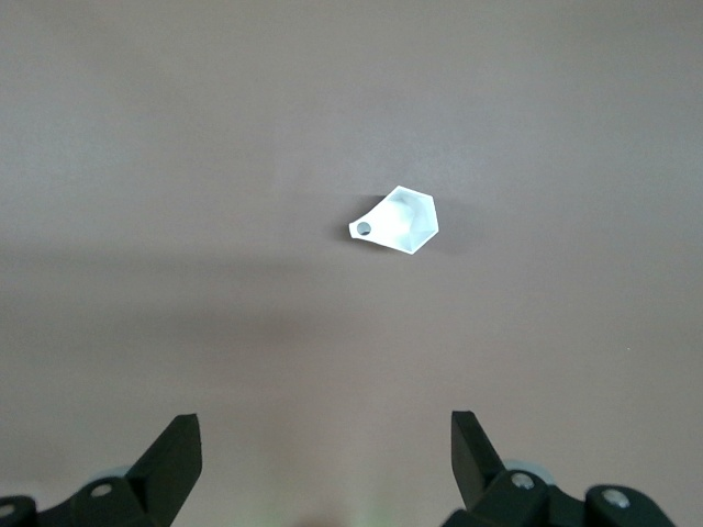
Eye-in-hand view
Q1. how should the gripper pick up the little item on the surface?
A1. gently, by its opposite sides

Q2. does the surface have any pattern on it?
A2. no, it's a plain greyish surface with just some soft shadows and reflections.

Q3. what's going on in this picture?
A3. a small pale, angular piece with a hole near its narrow end sits on a plain greyish surface, with two black gripper fingers at the bottom of the view.

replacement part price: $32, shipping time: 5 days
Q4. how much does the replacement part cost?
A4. the replacement part costs $32.

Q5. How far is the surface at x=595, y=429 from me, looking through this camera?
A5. approximately 68.6 cm

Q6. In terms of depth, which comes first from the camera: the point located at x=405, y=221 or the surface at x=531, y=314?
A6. the point located at x=405, y=221

